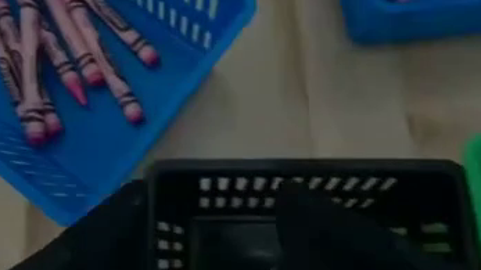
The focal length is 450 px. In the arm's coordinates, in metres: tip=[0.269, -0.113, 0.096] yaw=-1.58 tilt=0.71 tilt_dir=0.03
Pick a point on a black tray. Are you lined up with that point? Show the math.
Black tray: at (232, 244)
Spot straight below the gripper: (211, 246)
Offset right in the image ≈ 0.010 m
Offset up in the image ≈ 0.000 m
Image right, in the arm's axes = (cos(yaw), sin(yaw)) = (cos(-1.58), sin(-1.58)) = (-0.009, -1.000)
Image up, in the arm's axes = (-sin(yaw), cos(yaw)) = (1.000, -0.009)
Move = offset right * image right + offset up * image up = 0.010 * (-0.009, -1.000) + 0.000 * (1.000, -0.009) = (0.000, -0.010) m
Goal = tip + move = (0.269, -0.113) + (0.000, -0.010) = (0.269, -0.123) m
Length of the move = sqrt(0.000^2 + (-0.010)^2) = 0.010 m
Lined up (within 0.02 m)? 0.010 < 0.02, so yes
